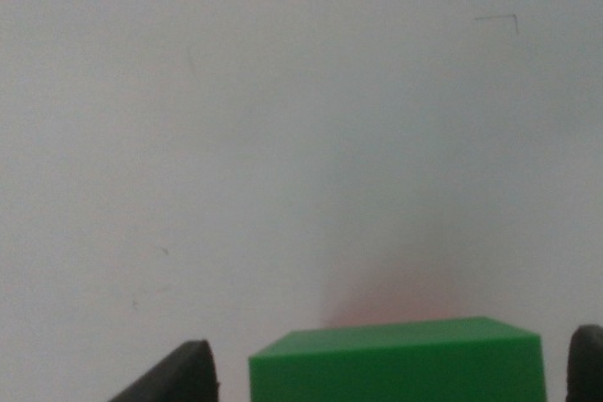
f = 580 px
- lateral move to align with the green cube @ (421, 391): Right by 0.3cm.
